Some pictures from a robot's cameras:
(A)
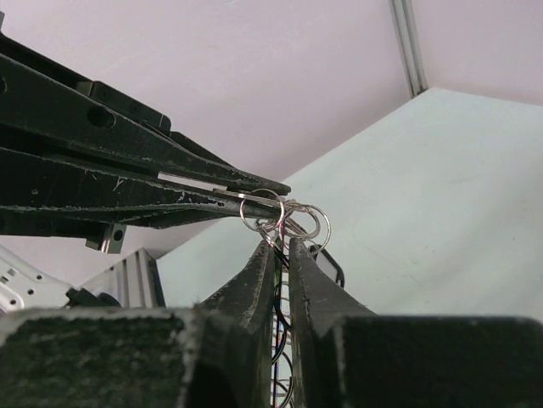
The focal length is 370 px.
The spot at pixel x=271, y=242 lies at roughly 5.4 in from the camera.
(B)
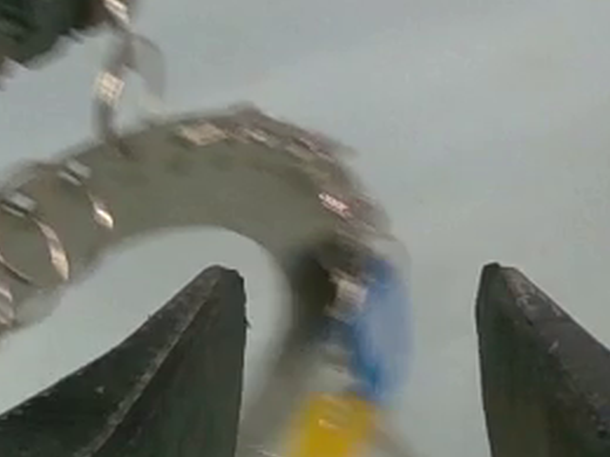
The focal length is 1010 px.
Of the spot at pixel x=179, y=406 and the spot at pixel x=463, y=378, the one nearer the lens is the spot at pixel x=179, y=406.
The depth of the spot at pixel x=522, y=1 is 26.2 in.
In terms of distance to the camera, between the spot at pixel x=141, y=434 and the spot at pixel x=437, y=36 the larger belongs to the spot at pixel x=437, y=36.
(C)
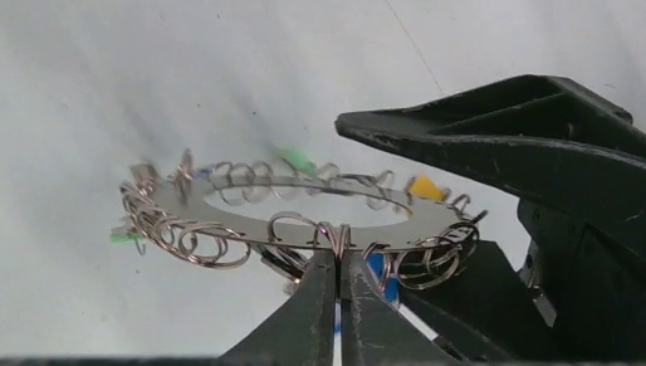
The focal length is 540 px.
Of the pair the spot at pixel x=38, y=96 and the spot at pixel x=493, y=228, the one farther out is the spot at pixel x=493, y=228.
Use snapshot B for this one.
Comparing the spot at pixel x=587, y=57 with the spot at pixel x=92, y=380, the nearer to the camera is the spot at pixel x=92, y=380.
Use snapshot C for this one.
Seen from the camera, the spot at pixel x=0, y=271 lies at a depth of 12.9 in.
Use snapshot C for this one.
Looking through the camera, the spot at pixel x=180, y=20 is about 14.0 in away.
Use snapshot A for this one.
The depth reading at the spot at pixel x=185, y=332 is 1.3 in.
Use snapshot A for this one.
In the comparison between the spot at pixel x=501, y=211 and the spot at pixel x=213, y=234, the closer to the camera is the spot at pixel x=501, y=211.
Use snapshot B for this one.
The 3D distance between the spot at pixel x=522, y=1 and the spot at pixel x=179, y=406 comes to 24.3 in.
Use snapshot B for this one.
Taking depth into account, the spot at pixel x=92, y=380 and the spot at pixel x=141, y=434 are 0.6 in apart.
